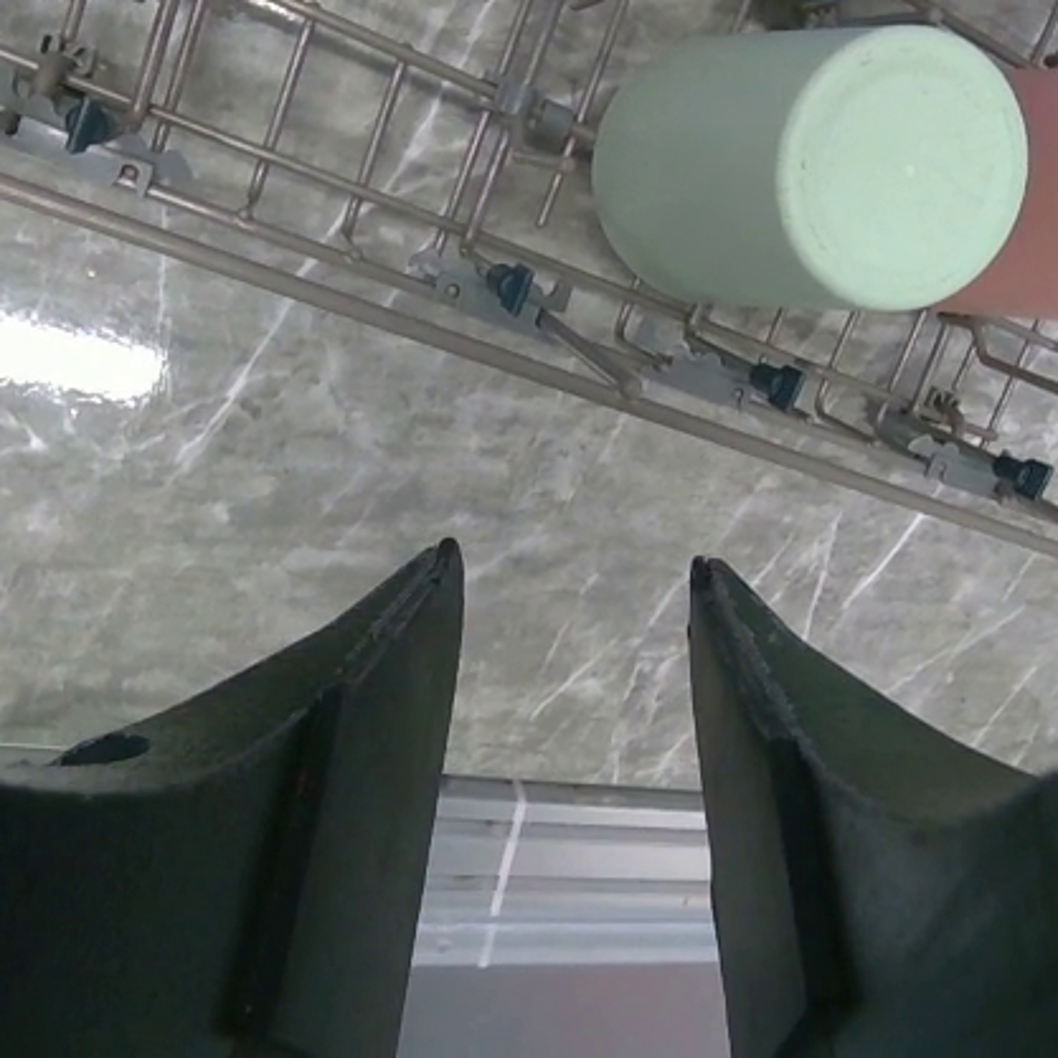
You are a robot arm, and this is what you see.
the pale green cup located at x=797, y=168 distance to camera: 0.209 metres
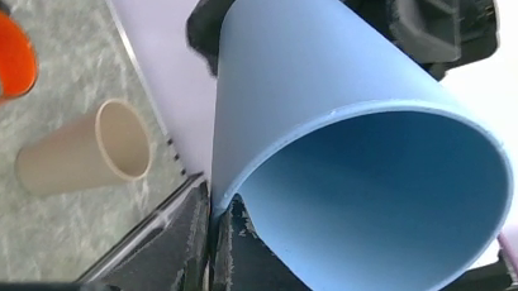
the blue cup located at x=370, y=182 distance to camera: 0.190 metres
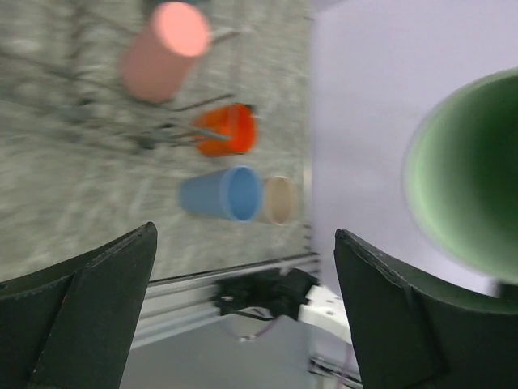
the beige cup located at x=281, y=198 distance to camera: 0.600 metres
